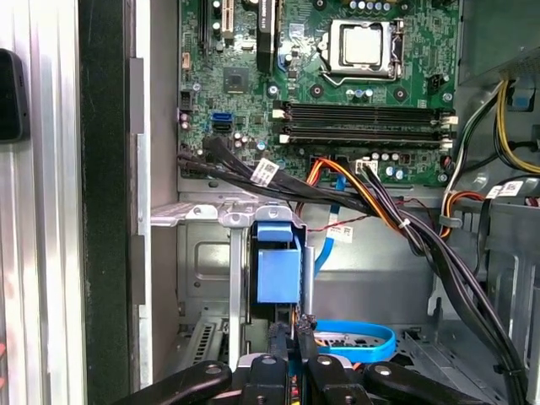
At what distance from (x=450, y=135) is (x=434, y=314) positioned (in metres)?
0.176

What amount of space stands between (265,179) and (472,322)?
15.9cm

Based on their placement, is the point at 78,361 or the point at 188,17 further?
the point at 78,361

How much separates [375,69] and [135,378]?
0.285 meters

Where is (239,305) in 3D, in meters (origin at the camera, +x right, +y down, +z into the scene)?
(-0.015, 0.049, 0.166)

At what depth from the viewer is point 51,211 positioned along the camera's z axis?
0.312 meters

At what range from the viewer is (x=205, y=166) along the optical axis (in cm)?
24.5

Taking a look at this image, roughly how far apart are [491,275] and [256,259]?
0.863ft

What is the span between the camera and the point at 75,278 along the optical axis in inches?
12.53

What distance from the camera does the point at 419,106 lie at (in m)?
0.297

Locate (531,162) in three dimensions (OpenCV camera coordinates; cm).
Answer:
(24.6, -4.2, 31.0)

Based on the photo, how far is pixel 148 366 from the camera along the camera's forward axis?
0.154m

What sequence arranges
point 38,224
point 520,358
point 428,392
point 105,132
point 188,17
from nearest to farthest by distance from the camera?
1. point 428,392
2. point 105,132
3. point 520,358
4. point 188,17
5. point 38,224

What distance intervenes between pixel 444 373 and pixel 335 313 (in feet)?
0.343

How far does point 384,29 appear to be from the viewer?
0.286 m

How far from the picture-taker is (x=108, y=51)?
13.4cm

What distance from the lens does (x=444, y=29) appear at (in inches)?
11.50

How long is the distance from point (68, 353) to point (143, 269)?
25.4cm

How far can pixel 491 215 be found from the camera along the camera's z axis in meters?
0.244

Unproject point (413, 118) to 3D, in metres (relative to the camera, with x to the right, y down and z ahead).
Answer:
(0.126, -0.078, 0.291)

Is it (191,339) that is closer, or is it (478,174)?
(191,339)

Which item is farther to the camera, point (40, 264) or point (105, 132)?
point (40, 264)

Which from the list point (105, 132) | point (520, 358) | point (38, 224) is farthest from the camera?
point (38, 224)
